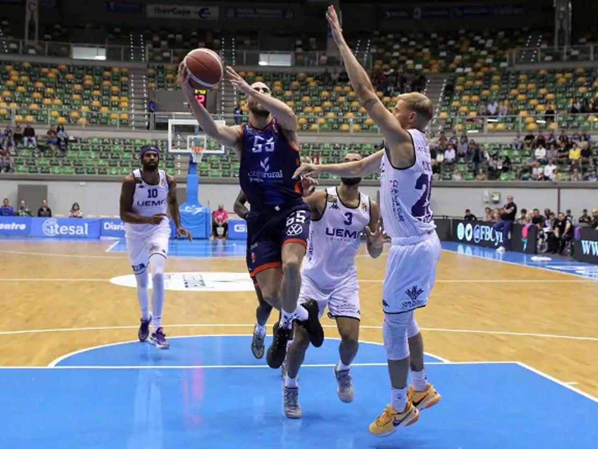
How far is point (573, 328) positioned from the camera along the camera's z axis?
31.0 ft

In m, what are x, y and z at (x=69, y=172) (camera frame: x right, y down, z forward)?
(-10.05, -2.28, 31.09)

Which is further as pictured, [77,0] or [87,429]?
[77,0]

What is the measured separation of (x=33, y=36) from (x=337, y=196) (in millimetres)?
38927

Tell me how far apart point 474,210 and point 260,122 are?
25.4 m

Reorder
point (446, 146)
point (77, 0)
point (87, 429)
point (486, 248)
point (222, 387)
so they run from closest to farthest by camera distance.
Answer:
point (87, 429), point (222, 387), point (486, 248), point (446, 146), point (77, 0)

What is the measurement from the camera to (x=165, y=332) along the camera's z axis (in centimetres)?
884

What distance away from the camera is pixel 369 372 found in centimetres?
673

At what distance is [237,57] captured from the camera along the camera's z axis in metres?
39.1

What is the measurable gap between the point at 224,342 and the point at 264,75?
3195cm

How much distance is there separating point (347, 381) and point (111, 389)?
1968 mm

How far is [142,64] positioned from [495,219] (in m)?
21.7

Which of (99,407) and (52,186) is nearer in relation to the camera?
(99,407)

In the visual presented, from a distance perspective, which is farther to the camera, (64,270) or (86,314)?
(64,270)

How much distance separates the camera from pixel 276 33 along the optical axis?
44.1 metres

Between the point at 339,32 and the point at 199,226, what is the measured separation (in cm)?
2295

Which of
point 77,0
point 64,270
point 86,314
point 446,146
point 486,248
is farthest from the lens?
point 77,0

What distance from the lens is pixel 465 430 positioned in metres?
5.03

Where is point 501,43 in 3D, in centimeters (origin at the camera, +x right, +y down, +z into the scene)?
(1183, -1058, 4150)

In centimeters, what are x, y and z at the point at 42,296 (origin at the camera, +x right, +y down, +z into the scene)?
(-431, 121, 1193)

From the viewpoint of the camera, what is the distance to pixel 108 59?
37813mm

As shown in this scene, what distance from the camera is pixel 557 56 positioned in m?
35.4

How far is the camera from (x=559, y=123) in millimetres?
30065
